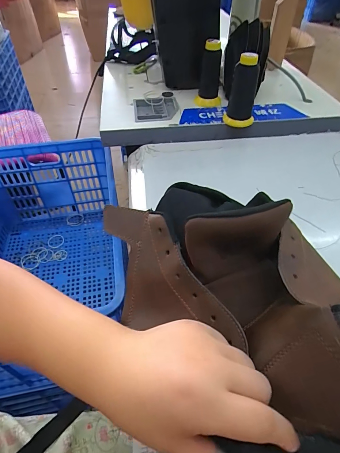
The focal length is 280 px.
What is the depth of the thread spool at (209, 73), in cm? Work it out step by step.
Edge pixels: (209, 39), (207, 107)
True span ≈ 15.0 cm
Span in pixels = √((209 − 207)² + (107 − 39)²) = 68 px
Distance from the camera = focal length × true span / span in pixels = 280 × 15.0 / 68 = 61.8 cm
